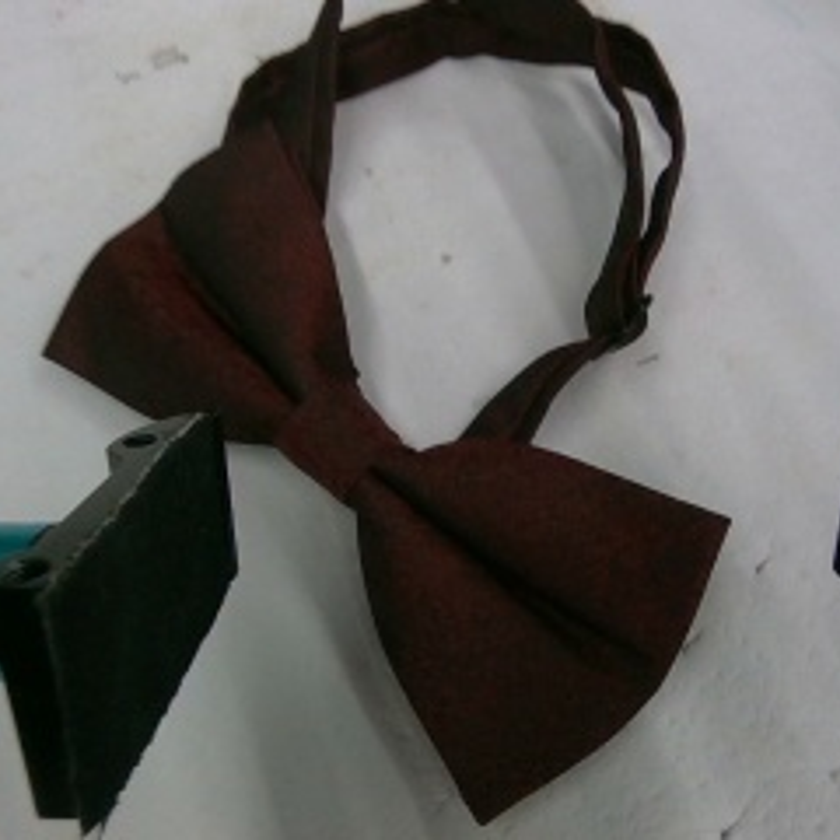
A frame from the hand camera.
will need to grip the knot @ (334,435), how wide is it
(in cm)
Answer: Just about 1.5 cm.
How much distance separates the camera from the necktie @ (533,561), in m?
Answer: Close to 0.116 m.
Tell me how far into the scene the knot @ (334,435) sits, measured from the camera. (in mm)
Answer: Its depth is about 121 mm.
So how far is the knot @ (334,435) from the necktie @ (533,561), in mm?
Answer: Around 37 mm.
